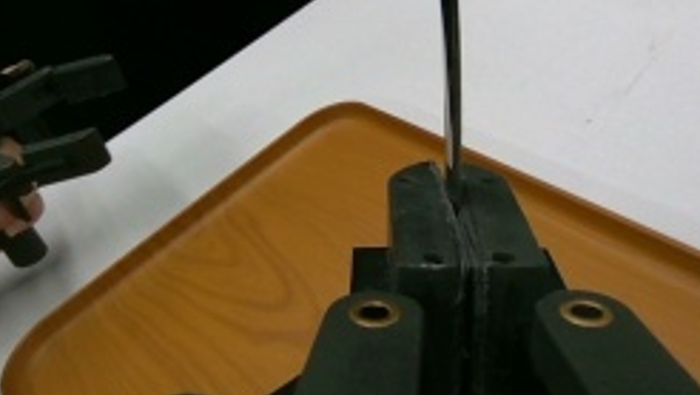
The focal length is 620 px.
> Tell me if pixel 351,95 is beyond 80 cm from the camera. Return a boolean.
false
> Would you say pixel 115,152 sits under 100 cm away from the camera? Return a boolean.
true
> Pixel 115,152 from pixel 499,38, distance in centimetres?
~33.1 cm
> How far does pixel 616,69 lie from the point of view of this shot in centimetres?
Looks like 34.3 cm.
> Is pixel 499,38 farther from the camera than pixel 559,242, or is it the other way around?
The farther one is pixel 499,38.
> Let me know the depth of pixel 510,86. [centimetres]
Close to 37.3 cm.
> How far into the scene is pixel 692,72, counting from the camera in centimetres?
Estimated at 31.5 cm.
